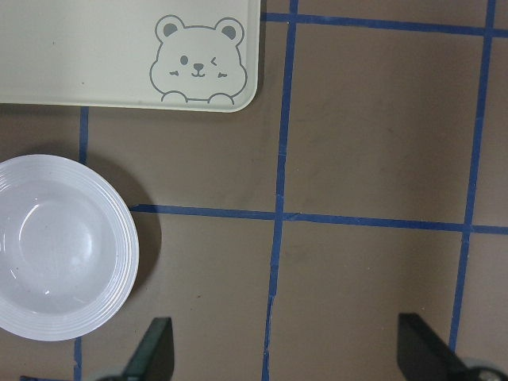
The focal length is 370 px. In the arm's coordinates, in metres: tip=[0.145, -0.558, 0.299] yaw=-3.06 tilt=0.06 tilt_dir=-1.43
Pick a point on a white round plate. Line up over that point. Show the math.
White round plate: at (55, 270)
Where the gripper would land: (267, 229)
Error right in the picture ≈ -0.265 m
Error up in the picture ≈ -0.047 m
Picture right, in the arm's axes = (cos(yaw), sin(yaw)) = (cos(-3.06), sin(-3.06)) = (-0.997, -0.082)
Picture up, in the arm's axes = (-sin(yaw), cos(yaw)) = (0.082, -0.997)
Move = error right * picture right + error up * picture up = -0.265 * (-0.997, -0.082) + (-0.047) * (0.082, -0.997) = (0.260, 0.069) m
Target = tip + move = (0.145, -0.558) + (0.260, 0.069) = (0.405, -0.489) m
Distance to move = sqrt(0.260^2 + 0.069^2) = 0.269 m
Lined up before moving (within 0.02 m)? 0.269 >= 0.02, so no
